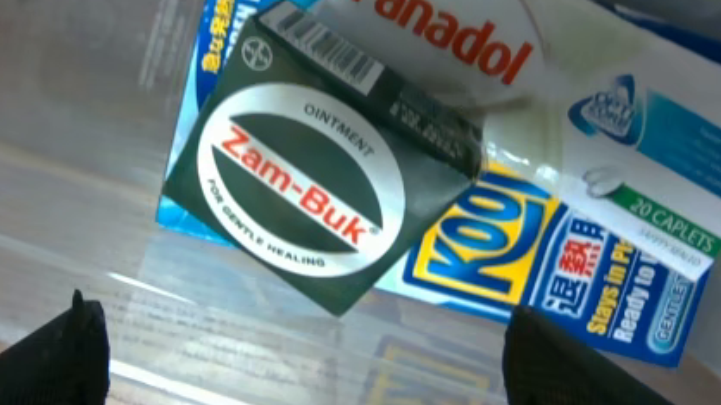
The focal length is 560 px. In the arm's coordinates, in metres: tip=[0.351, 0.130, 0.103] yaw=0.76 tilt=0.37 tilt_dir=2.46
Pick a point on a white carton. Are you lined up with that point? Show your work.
White carton: at (642, 130)
Spot straight below the gripper: (314, 273)
Gap right in the image ≈ 0.083 m
Gap up in the image ≈ 0.035 m
Image right, in the arm's axes = (cos(yaw), sin(yaw)) = (cos(0.76), sin(0.76)) = (0.725, 0.689)
Image up, in the arm's axes = (-sin(yaw), cos(yaw)) = (-0.689, 0.725)
Move = gap right × image right + gap up × image up = 0.083 × (0.725, 0.689) + 0.035 × (-0.689, 0.725) = (0.036, 0.083) m
New position = tip + move = (0.351, 0.130) + (0.036, 0.083) = (0.387, 0.213) m
Distance to move = √(0.036² + 0.083²) = 0.090 m
Lined up (within 0.02 m)? 0.090 ≥ 0.02, so no
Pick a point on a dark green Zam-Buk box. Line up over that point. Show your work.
Dark green Zam-Buk box: at (328, 162)
Spot straight below the gripper: (314, 273)
Gap right in the image ≈ 0.003 m
Gap up in the image ≈ 0.028 m
Image right, in the arm's axes = (cos(yaw), sin(yaw)) = (cos(0.76), sin(0.76)) = (0.725, 0.689)
Image up, in the arm's axes = (-sin(yaw), cos(yaw)) = (-0.689, 0.725)
Move = gap right × image right + gap up × image up = 0.003 × (0.725, 0.689) + 0.028 × (-0.689, 0.725) = (-0.017, 0.022) m
New position = tip + move = (0.351, 0.130) + (-0.017, 0.022) = (0.334, 0.152) m
Distance to move = √((-0.017)² + 0.022²) = 0.028 m
Lined up before moving (within 0.02 m)? 0.028 ≥ 0.02, so no
